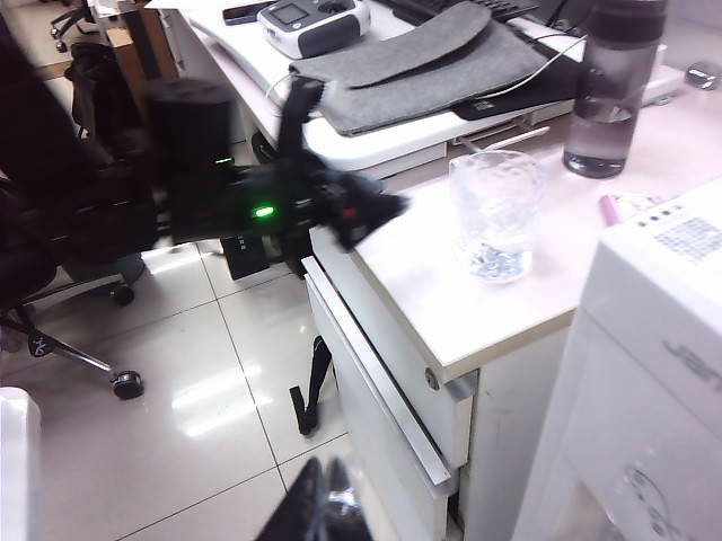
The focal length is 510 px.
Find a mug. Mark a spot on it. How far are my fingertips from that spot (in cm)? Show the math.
Where the fingertips would meet: pixel (319, 468), depth ≈ 9.6 cm
Mug: pixel (493, 214), depth ≈ 43.4 cm
Ahead = object depth - fingertip depth = 43.4 - 9.6 = 33.8 cm
Right of the fingertips ≈ 11.5 cm
Down from the fingertips ≈ -8.3 cm
Total distance = √(ahead² + right² + down²) = √(33.8² + 11.5² + (-8.3)²) = 36.7 cm
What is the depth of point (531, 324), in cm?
44.1
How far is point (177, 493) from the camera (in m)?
1.147
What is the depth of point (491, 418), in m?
0.498
